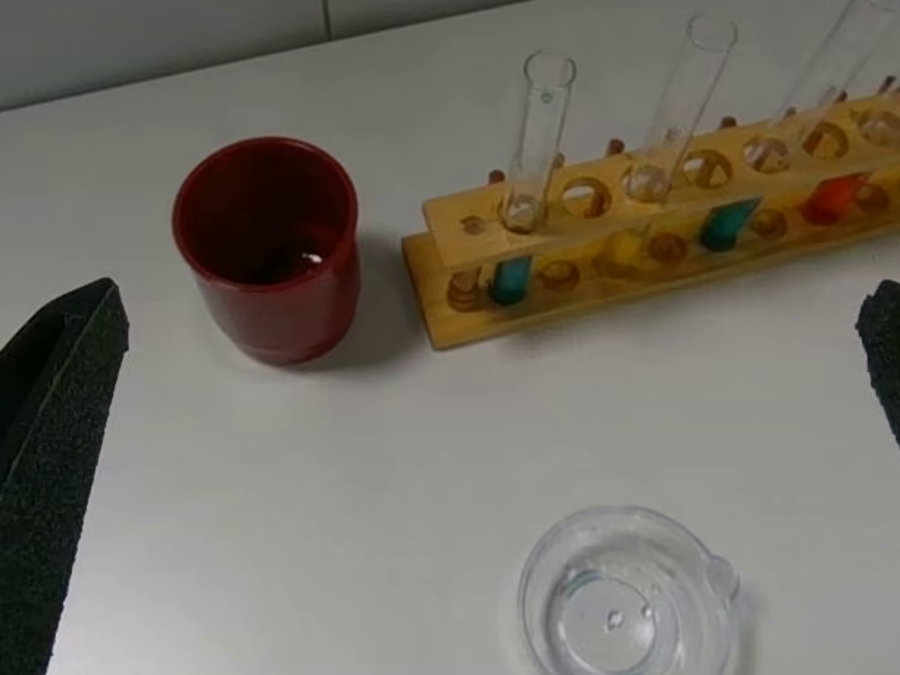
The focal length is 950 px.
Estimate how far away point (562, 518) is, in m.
0.451
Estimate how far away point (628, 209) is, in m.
0.423
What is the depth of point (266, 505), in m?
0.456
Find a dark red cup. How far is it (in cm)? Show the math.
Position in the image: (266, 247)
Edge pixels: (261, 137), (270, 363)
Size in the image = √((270 - 261)² + (363 - 137)²) = 226 px
Physical size ≈ 11.0 cm
Distance from the camera = focal length · physical size / size in the image = 950 · 11.0 / 226 = 46.2 cm
